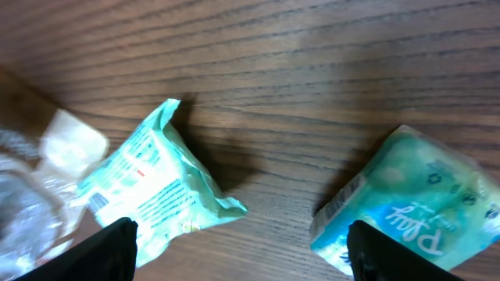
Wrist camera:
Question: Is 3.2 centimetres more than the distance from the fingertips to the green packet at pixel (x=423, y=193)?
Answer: nope

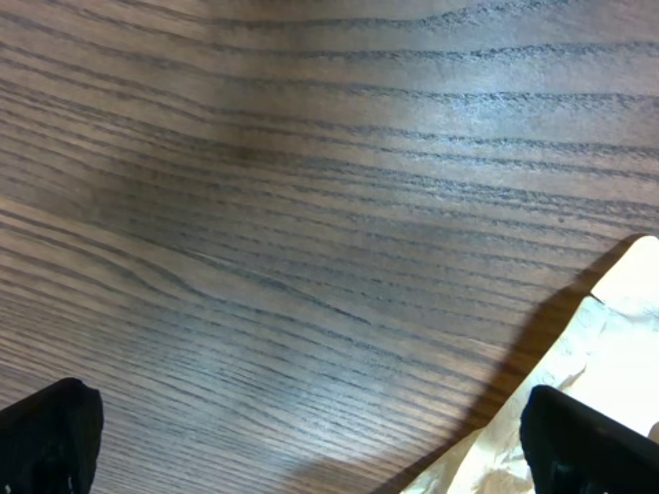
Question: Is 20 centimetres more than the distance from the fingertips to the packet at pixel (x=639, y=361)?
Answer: yep

